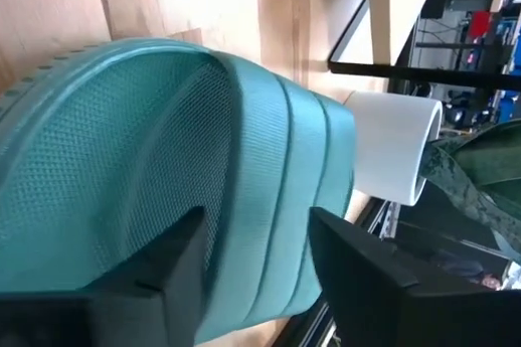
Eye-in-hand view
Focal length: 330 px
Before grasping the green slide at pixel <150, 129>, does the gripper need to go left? Yes.
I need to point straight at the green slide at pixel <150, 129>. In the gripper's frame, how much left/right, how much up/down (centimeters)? Left by 3.8 cm, then up by 2.9 cm.
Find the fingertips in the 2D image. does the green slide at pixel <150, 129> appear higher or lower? Higher.
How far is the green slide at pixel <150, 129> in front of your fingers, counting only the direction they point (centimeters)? Approximately 0.7 cm.
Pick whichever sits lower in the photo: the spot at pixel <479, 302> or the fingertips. The spot at pixel <479, 302>.
